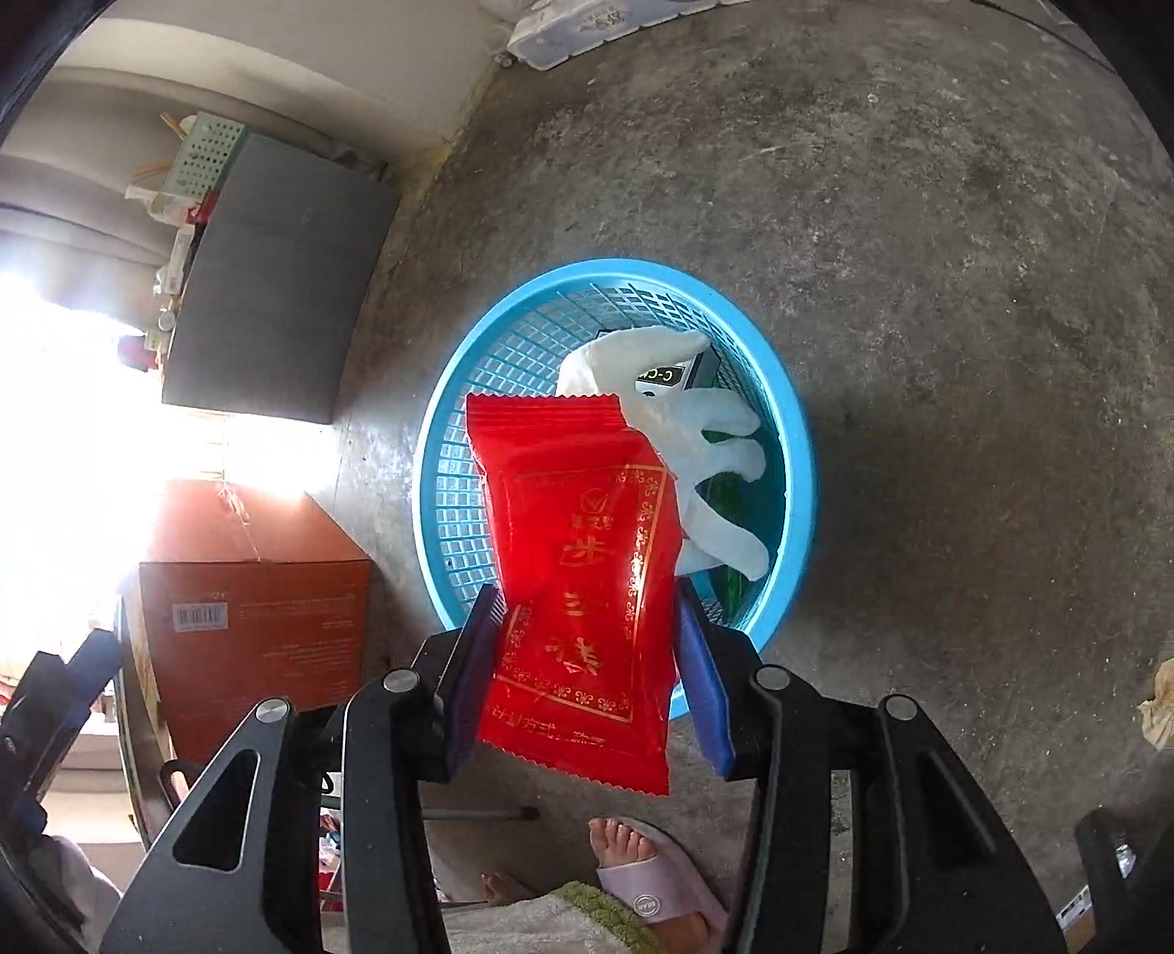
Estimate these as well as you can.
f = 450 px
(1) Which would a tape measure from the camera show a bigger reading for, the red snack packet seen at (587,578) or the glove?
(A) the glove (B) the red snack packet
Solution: A
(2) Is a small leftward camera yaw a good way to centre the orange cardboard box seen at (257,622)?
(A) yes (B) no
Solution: A
